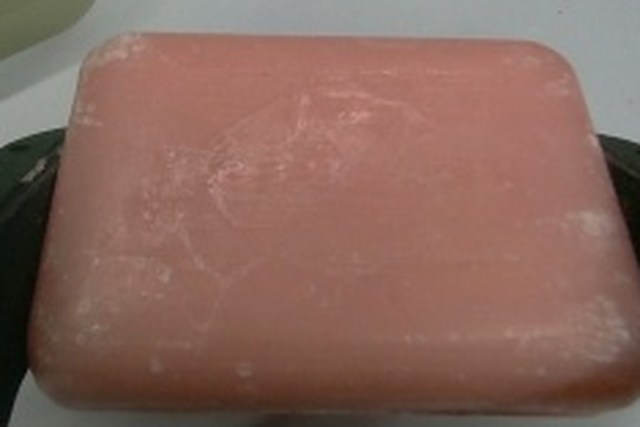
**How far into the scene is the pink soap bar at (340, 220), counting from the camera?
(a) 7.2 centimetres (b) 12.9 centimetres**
a

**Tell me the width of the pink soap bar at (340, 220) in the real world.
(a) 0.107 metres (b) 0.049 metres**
b

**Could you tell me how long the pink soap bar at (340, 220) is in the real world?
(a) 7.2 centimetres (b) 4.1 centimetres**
a

